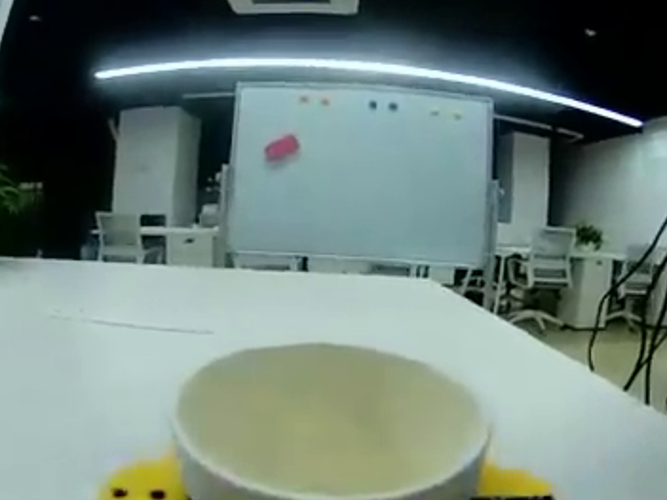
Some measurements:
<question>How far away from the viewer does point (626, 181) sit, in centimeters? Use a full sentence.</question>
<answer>Point (626, 181) has a depth from the camera of 429.4 cm.</answer>
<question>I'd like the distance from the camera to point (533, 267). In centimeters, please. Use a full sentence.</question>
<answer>From where the picture was taken, point (533, 267) is about 332.9 cm away.</answer>
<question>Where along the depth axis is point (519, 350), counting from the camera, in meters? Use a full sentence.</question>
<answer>Seen from the camera, point (519, 350) lies at a depth of 0.478 m.</answer>
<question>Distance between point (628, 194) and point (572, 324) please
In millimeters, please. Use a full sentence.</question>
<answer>A string stretched from point (628, 194) to point (572, 324) would measure 2346 mm.</answer>
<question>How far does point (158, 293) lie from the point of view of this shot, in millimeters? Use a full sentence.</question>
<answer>The camera sees point (158, 293) at a depth of 720 mm.</answer>
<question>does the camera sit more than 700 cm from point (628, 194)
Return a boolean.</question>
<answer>False</answer>
